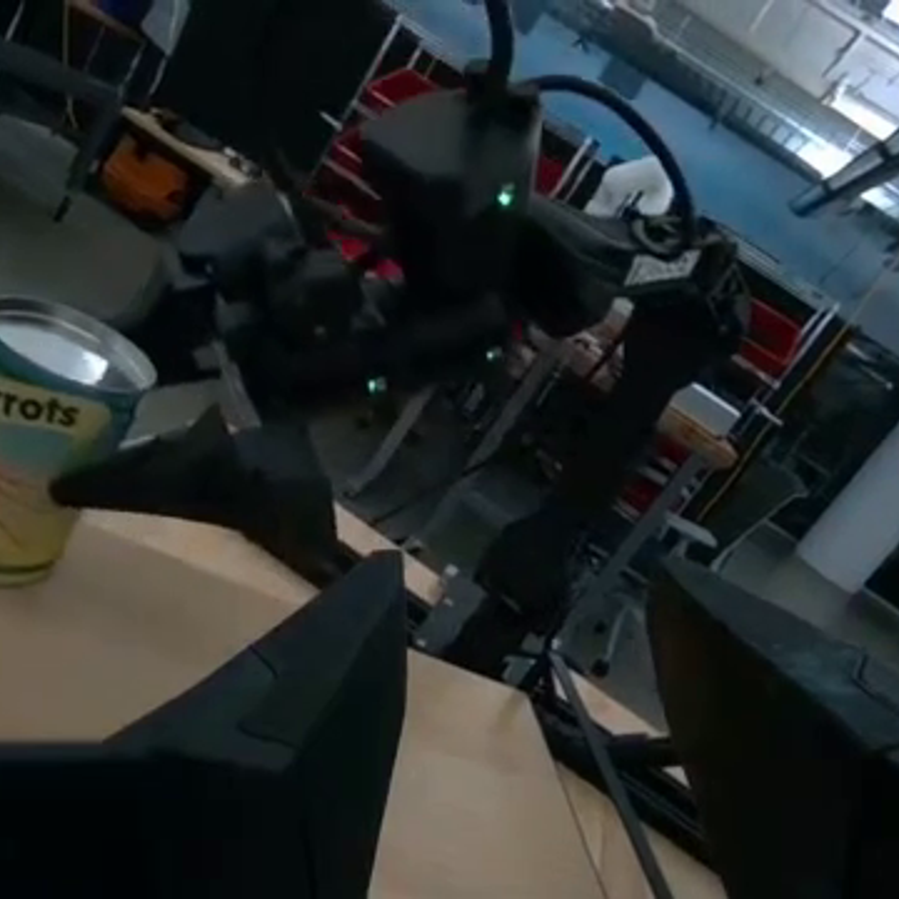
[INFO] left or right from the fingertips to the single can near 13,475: Left
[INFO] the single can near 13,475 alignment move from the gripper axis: 19 centimetres left, 6 centimetres down
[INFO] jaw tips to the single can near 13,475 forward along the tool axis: 19 centimetres
